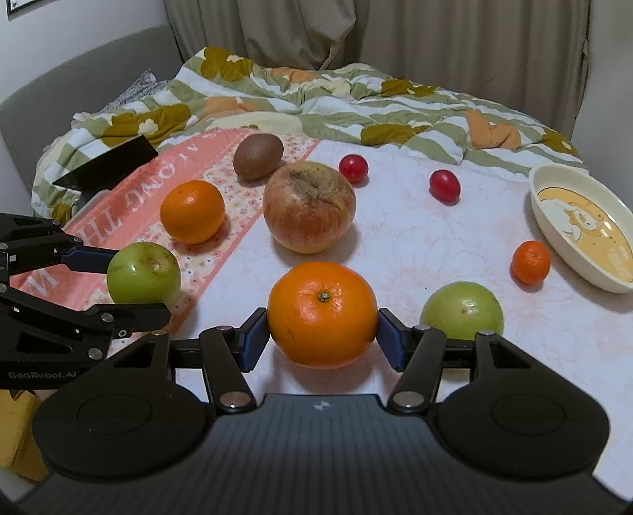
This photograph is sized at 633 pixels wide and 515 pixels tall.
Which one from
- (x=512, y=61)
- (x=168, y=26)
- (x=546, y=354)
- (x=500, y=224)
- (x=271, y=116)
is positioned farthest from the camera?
(x=168, y=26)

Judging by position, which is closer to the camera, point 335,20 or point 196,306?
point 196,306

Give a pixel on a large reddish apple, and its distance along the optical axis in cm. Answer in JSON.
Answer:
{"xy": [309, 208], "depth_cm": 19.6}

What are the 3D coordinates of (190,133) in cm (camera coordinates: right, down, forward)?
(-39.6, -33.5, 79.5)

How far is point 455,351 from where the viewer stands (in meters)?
0.086

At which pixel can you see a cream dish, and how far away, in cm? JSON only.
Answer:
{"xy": [561, 168], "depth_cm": 28.0}

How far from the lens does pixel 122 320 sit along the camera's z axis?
0.127m

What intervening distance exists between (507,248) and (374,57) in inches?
52.09

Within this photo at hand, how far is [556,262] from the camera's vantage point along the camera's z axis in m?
0.219

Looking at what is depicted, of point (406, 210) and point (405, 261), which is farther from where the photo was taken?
point (406, 210)

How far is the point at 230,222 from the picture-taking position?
269mm

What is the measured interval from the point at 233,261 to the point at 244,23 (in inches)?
57.07

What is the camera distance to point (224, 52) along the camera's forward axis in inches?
39.23

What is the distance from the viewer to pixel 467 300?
145mm

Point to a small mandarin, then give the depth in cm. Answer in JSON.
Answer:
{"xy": [530, 262], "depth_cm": 19.2}

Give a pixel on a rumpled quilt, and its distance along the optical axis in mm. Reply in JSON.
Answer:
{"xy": [316, 99], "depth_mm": 893}

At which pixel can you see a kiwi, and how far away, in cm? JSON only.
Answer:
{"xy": [258, 155], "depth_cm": 29.7}

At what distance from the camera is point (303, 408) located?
5.5cm

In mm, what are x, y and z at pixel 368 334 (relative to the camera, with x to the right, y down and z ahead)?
(21, 40, 125)

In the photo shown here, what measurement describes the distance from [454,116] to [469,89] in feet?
2.046

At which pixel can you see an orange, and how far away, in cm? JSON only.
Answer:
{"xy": [323, 312], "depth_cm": 12.1}

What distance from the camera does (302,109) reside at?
2.999 ft

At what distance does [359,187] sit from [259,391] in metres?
0.216
